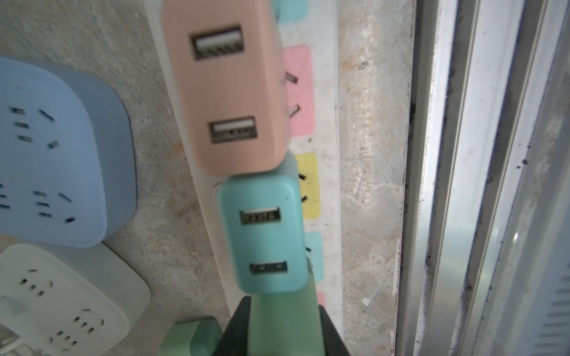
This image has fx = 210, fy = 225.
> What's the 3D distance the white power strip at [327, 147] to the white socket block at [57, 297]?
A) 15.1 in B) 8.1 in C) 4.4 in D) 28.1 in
B)
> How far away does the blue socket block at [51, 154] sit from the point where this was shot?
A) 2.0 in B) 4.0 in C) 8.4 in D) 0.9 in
B)
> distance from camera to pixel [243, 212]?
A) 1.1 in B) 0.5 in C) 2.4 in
C)
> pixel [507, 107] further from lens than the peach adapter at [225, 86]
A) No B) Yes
B)
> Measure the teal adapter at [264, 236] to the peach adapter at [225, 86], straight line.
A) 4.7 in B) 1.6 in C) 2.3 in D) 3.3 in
B)
